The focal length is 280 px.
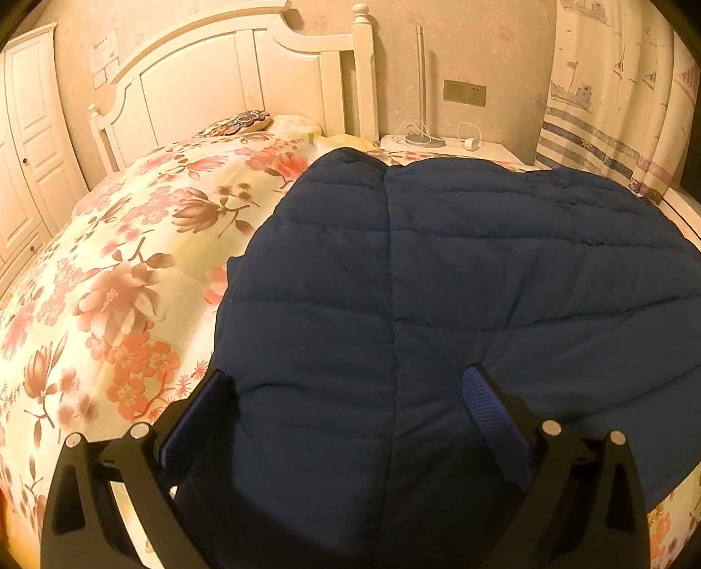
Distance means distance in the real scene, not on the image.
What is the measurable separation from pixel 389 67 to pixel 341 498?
119.2 centimetres

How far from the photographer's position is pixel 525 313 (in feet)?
0.43

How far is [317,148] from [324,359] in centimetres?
37.1

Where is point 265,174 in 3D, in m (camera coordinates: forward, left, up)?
(0.298, 0.097, 0.128)

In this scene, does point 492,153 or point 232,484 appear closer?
point 232,484

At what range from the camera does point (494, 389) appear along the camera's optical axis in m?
0.09

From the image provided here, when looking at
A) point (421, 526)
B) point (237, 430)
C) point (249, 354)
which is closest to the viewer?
point (421, 526)

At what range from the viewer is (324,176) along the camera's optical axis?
214 mm

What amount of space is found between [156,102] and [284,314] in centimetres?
142.7

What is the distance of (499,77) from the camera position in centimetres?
77.7

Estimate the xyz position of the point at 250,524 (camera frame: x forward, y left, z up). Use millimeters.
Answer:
(71, 37, -89)

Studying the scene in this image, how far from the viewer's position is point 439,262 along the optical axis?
0.502 feet

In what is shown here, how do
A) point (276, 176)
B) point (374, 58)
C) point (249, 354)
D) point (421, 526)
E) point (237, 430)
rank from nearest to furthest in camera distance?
point (421, 526), point (237, 430), point (249, 354), point (276, 176), point (374, 58)

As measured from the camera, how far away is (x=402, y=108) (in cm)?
95.2

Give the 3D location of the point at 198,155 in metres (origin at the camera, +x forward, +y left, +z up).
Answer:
(0.306, 0.200, 0.174)

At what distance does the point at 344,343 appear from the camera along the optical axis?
126 mm

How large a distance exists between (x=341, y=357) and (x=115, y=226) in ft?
0.80

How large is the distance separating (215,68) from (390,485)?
4.336ft

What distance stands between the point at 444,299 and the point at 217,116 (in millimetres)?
1255

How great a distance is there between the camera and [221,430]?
0.331ft

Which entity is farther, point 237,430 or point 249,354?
point 249,354

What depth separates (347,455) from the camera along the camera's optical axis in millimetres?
94

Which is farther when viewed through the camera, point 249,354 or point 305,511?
point 249,354
